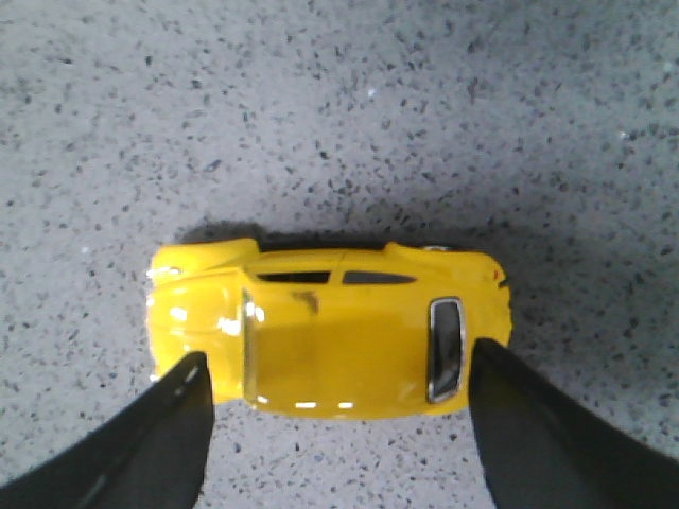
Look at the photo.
**Question:** Tell me how far it is between the spot at (364, 410) and the spot at (386, 174). Use centimeters. Answer in a sentence.
**Answer:** The spot at (364, 410) and the spot at (386, 174) are 6.9 cm apart.

**Question:** For this image, determine the depth of the spot at (218, 181). Use centimeters. Answer in a sentence.
**Answer:** In this image, the depth of the spot at (218, 181) is roughly 16.3 cm.

**Question:** Guess how far the spot at (69, 264) is from the lens. Use centimeters. Answer in a sentence.
**Answer:** The distance from the camera to the spot at (69, 264) is 17.3 cm.

**Question:** How far away does the spot at (156, 455) sit from the point where this was shot? Use centimeters. Answer in a sentence.
**Answer:** In camera coordinates, the spot at (156, 455) has a depth of 8.2 cm.

**Question:** Which is further off, the spot at (53, 66) or the spot at (364, 410)? Answer in a sentence.
**Answer:** For the spot at (53, 66) versus the spot at (364, 410), the deeper object is the spot at (53, 66).

**Question:** How far into the scene is the spot at (456, 80), counting from the camera? Use centimeters. Answer in a sentence.
**Answer:** Judging by eye, the spot at (456, 80) is 15.2 cm from the camera.

**Question:** Is the spot at (386, 174) more than 7 cm from where the picture was taken?
**Answer:** yes

